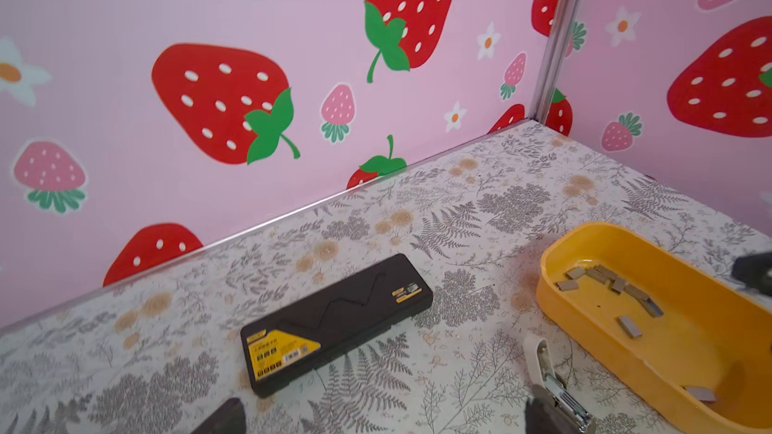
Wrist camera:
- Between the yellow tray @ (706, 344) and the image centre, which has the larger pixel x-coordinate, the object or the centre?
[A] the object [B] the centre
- A
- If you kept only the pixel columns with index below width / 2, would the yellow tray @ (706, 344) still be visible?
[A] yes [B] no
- B
